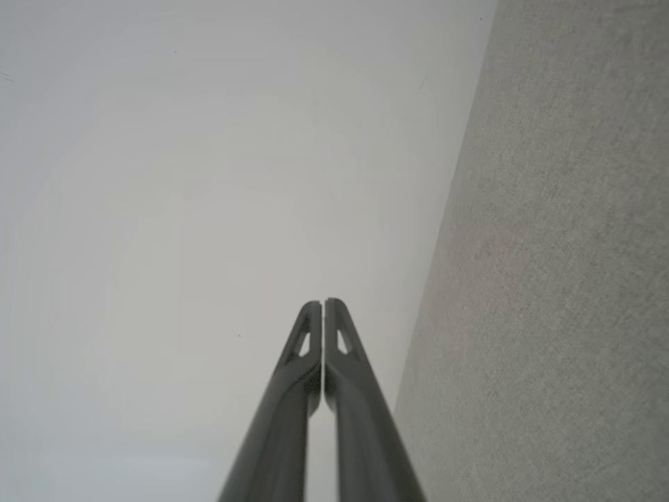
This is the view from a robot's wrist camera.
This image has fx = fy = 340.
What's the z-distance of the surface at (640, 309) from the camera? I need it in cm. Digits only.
15.7
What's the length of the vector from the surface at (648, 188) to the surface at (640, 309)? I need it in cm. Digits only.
5.4
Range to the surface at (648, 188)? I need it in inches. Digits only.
6.0
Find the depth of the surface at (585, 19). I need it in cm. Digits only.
19.0
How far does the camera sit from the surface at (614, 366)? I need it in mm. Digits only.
169
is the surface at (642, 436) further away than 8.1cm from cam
Yes.
